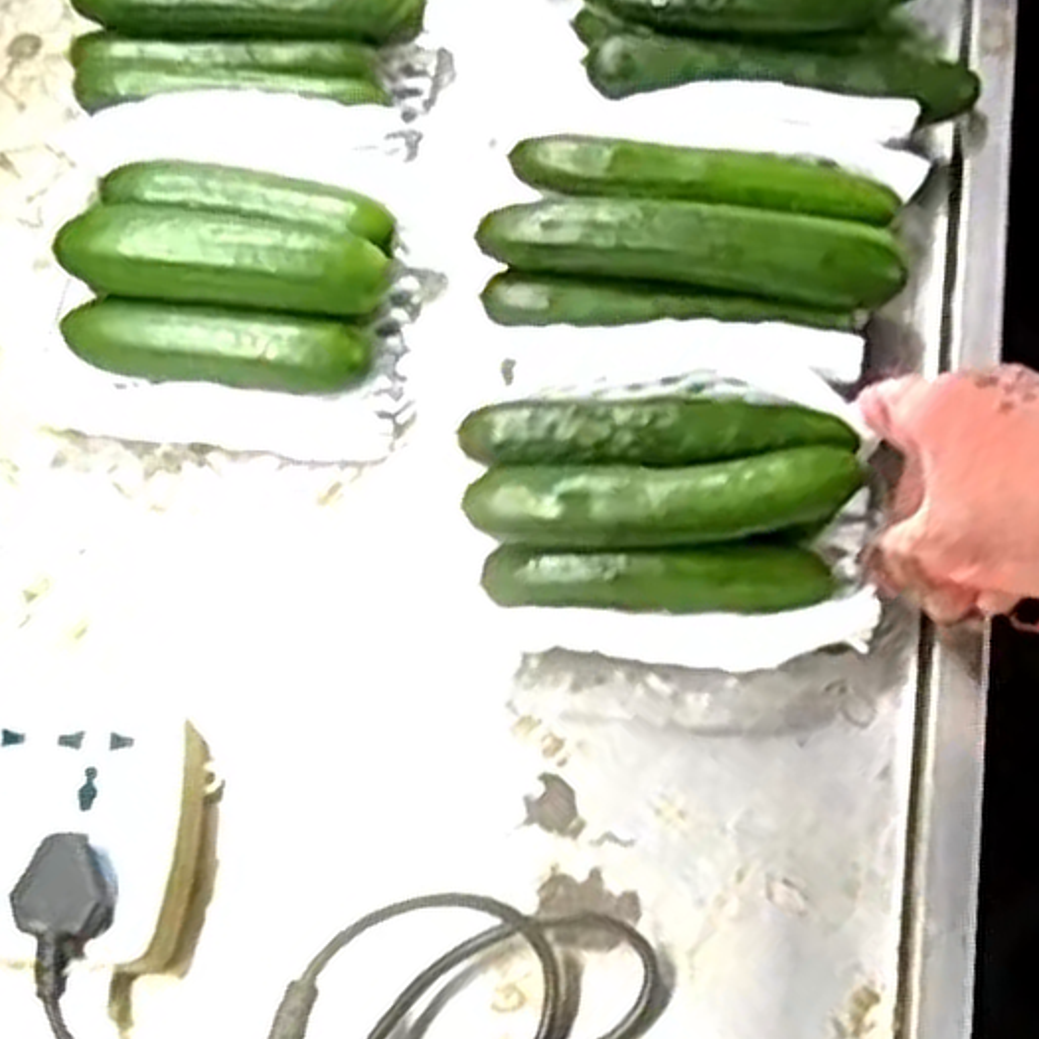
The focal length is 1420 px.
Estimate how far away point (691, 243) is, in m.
0.564
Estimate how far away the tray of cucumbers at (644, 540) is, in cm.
53.6
